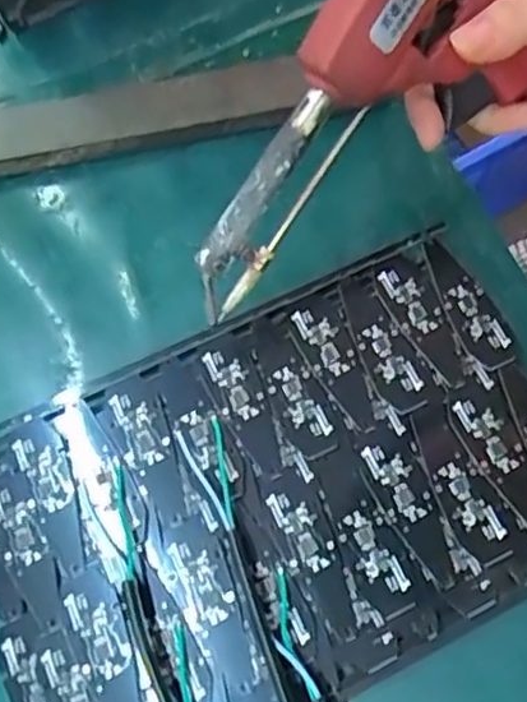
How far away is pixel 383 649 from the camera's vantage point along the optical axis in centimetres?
29.5

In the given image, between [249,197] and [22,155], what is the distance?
0.151 metres

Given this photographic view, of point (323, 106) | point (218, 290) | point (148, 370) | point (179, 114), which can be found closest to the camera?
point (323, 106)

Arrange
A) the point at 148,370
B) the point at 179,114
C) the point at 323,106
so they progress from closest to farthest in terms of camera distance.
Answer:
1. the point at 323,106
2. the point at 148,370
3. the point at 179,114

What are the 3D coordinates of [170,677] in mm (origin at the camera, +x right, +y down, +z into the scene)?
(-34, 123, 298)

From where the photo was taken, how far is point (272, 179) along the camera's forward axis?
0.938 feet

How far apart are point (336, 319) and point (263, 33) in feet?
0.582

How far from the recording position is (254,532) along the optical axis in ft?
1.027

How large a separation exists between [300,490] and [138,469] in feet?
0.224

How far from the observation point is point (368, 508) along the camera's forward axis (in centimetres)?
31.0

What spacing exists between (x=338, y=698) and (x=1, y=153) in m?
0.291

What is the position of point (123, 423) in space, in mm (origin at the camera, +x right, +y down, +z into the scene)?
(-59, 30, 334)

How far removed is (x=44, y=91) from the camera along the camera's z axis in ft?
1.343

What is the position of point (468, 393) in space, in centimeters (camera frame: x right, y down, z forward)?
(9.0, 1.8, 32.4)

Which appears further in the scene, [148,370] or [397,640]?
[148,370]

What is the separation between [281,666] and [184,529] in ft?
0.214

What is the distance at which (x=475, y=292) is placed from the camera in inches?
13.21

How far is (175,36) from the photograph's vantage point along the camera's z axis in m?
0.414

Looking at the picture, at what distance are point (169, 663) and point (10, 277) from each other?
192 mm

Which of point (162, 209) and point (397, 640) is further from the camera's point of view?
point (162, 209)

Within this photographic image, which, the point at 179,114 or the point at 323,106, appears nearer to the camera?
the point at 323,106

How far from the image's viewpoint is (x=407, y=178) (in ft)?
1.176

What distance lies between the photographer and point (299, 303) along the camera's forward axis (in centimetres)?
34.4
